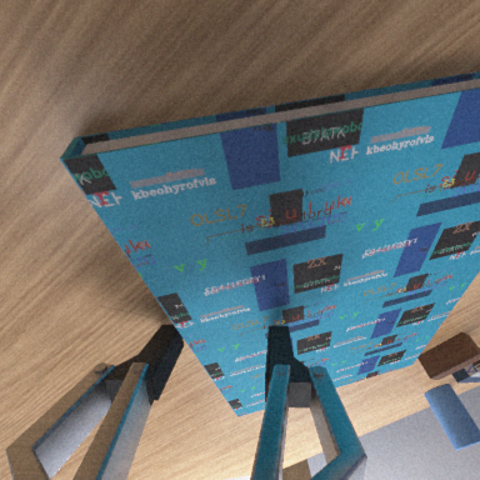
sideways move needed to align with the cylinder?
27.8 cm right.
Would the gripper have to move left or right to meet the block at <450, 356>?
Right.
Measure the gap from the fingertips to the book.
8.8 cm.
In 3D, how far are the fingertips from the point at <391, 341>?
12.9 cm.
